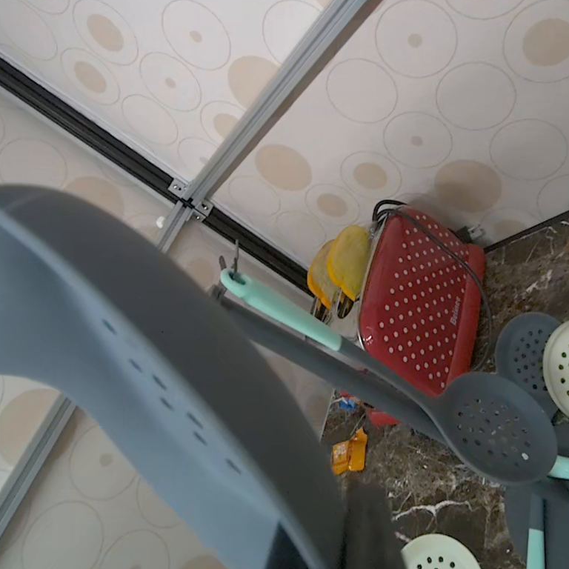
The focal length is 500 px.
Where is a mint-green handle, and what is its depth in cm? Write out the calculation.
Location: (244, 287)
Endpoints: (221, 275), (340, 344)
Span in pixels = sqrt((340 - 221)^2 + (344 - 275)^2) = 138 px
Actual span ≈ 10.7 cm
Depth = focal length * actual span / span in pixels = 500 * 10.7 / 138 = 38.8 cm
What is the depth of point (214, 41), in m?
0.71
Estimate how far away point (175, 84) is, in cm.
79.5
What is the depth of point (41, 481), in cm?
71.6
